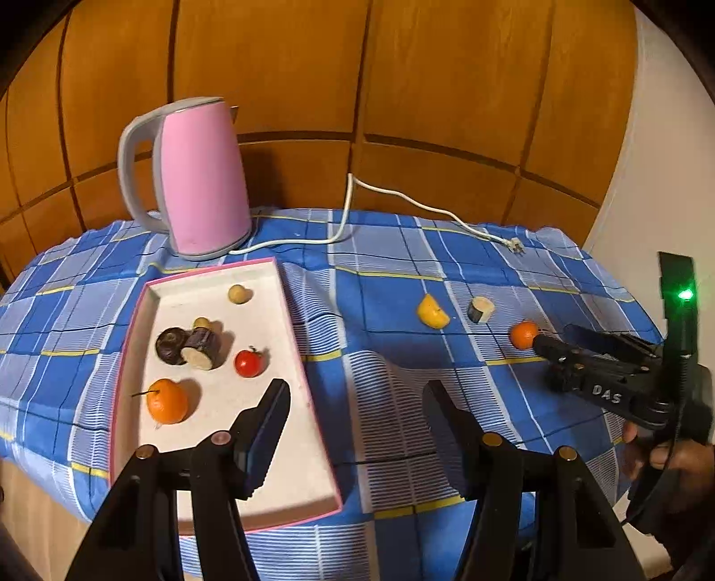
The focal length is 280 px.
- Roughly how far is point (x=508, y=328) from the pink kettle at (x=197, y=179) in the actual scene (millimetres)? Digits only.
= 469
- I want to know how far the dark fruit at (x=171, y=345) is from the camera. (in millimetres) Digits only.
= 227
- Which is more close to camera, the red tomato at (x=249, y=363) or the pink kettle at (x=197, y=179)?
= red tomato
- Figure out the depth difference between point (x=142, y=179) and the closer point (x=508, y=328)
(in millimetres) Digits only.
= 87
- Not the pixel distance, the real one: how far is point (x=142, y=179) from the red tomato at (x=249, y=363) (millimetres)? Digits only.
= 555
- Say the depth of point (x=192, y=406). (in millimetres) Digits only.
= 209
- farther from camera: point (x=427, y=487) than point (x=481, y=340)?
= no
- Camera-to-point (x=453, y=441) range (millimetres)? Digits only.
= 77
